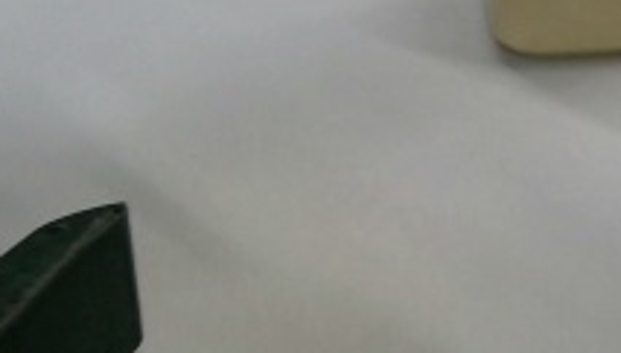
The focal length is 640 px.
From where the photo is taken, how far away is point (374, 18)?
0.32 metres

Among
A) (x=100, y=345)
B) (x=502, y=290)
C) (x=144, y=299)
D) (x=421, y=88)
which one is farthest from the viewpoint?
(x=421, y=88)

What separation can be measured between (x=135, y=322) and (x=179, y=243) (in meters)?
0.14

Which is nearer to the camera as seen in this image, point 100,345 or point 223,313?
point 100,345

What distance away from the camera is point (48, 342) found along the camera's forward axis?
0.07 meters

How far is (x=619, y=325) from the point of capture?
0.602ft

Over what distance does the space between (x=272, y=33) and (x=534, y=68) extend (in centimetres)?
13.3

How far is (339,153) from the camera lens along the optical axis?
10.15 inches

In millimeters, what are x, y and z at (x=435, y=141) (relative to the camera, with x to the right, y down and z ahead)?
(51, -14, 253)

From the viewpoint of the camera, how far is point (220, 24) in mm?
343

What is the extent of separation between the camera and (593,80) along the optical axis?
0.26 meters

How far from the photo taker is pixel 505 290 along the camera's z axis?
0.20 metres

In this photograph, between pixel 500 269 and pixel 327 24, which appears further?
pixel 327 24

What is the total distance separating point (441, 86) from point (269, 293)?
0.405 feet

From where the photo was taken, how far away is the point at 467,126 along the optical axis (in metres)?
0.26

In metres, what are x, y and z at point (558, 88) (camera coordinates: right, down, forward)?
(0.107, -0.038, 0.263)

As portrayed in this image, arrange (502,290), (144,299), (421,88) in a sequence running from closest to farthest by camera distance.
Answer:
(502,290) → (144,299) → (421,88)

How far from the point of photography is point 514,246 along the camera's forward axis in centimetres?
21.1

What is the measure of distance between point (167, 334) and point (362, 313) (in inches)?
2.52

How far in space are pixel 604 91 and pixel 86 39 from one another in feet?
0.87

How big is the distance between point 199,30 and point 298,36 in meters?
0.06

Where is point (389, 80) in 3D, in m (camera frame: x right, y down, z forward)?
(0.036, -0.044, 0.287)

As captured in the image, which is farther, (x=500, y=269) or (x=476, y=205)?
(x=476, y=205)
